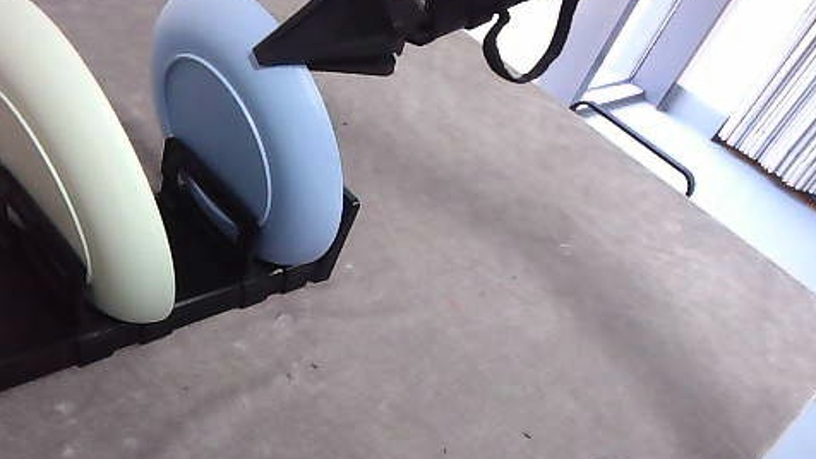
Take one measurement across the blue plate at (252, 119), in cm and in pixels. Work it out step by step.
True size ≈ 18.2 cm
Opposite edges: (169, 0), (330, 245)
Size in pixels = sqrt((330 - 169)^2 + (245 - 0)^2) = 293 px
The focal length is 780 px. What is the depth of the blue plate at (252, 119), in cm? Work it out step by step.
Depth = focal length * true size / size in pixels = 780 * 18.2 / 293 = 48.5 cm
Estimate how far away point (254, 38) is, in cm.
44.4
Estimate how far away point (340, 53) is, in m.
0.447
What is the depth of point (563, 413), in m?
0.606
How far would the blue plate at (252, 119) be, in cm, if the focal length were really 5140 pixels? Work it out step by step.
Depth = focal length * true size / size in pixels = 5140 * 18.2 / 293 = 319.3 cm
